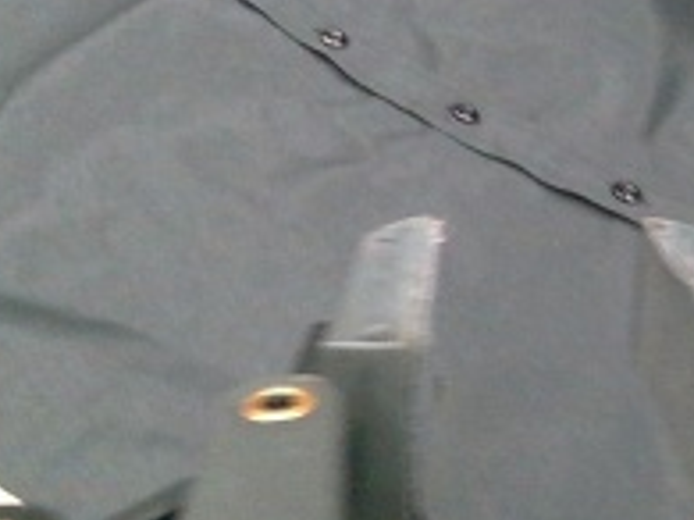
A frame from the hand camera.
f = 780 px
Can you tell if the spot at <482, 8> is more than 50 centimetres away from the camera? No
Give me the depth of the shirt at <254, 176>. A rough figure will do. Don't use digits. Twenty-nine centimetres
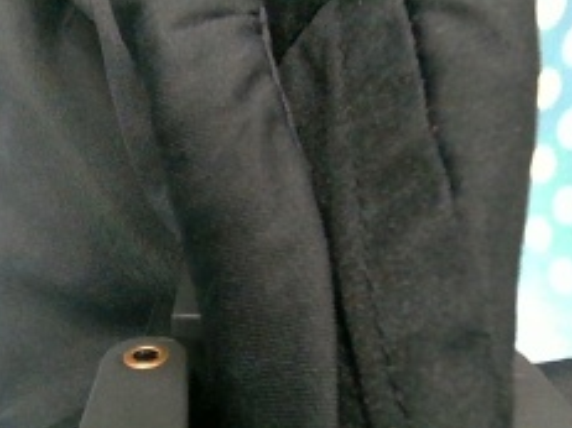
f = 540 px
Can you tell if the spot at <251, 107> is more than 4.3 centimetres away from the camera? Yes
Give me the depth of the garment at <335, 174>. A rough figure will do. Don't use digits. Seven centimetres
